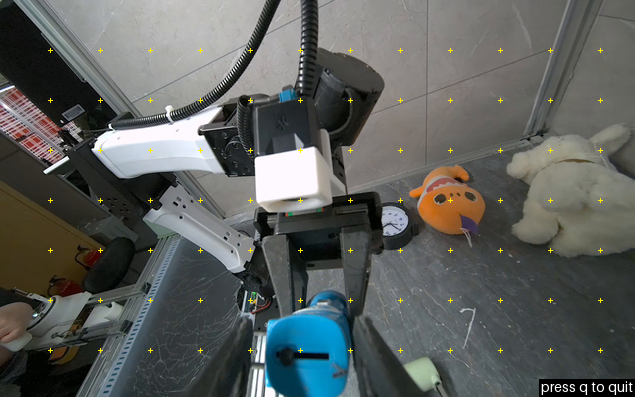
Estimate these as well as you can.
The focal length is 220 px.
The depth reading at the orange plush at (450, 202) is 43.9 centimetres.
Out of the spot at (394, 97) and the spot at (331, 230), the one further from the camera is the spot at (394, 97).
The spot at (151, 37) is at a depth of 48.0 centimetres.
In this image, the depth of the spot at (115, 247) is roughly 109.6 centimetres.
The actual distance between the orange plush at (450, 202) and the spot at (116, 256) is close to 137.9 centimetres.
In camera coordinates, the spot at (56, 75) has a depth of 55.7 centimetres.
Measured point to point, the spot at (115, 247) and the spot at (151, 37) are 102.2 centimetres apart.
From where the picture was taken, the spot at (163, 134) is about 24.6 centimetres away.
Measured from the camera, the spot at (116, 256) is 107.1 centimetres away.
